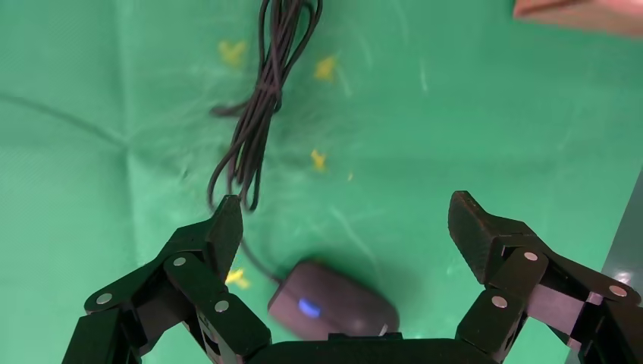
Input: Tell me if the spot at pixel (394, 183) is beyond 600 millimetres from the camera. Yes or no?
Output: no
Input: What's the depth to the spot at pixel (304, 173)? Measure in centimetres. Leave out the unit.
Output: 22.1
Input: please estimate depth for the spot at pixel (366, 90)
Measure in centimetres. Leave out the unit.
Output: 21.6
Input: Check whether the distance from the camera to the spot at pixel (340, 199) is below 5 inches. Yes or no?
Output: no
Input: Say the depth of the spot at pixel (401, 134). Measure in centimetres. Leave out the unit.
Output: 23.3
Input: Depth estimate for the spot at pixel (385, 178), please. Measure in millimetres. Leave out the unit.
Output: 240
